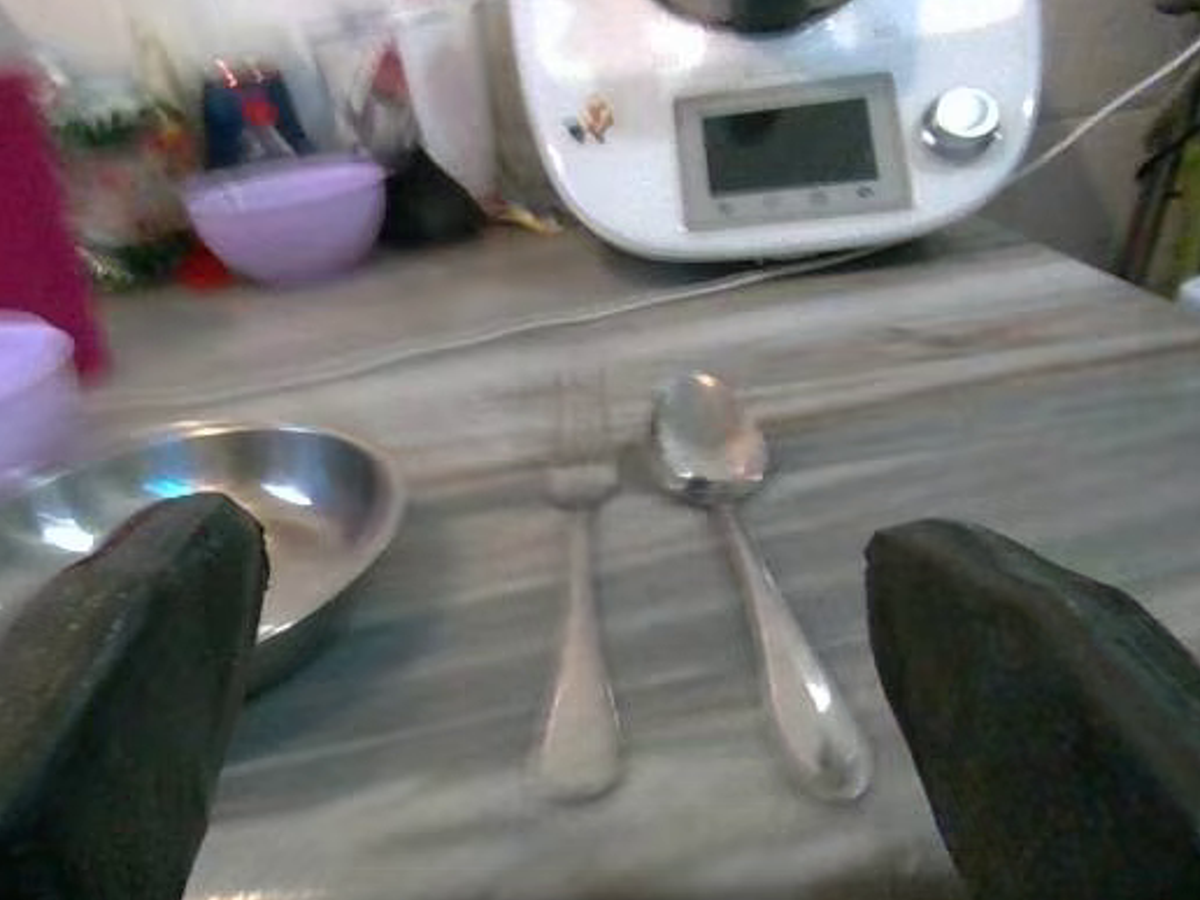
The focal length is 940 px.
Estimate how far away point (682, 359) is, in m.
0.442
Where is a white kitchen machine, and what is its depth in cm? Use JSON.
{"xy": [782, 80], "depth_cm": 53.2}
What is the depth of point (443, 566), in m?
0.306
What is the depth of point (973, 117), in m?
0.505
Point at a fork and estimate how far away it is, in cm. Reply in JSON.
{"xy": [577, 640], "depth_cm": 26.3}
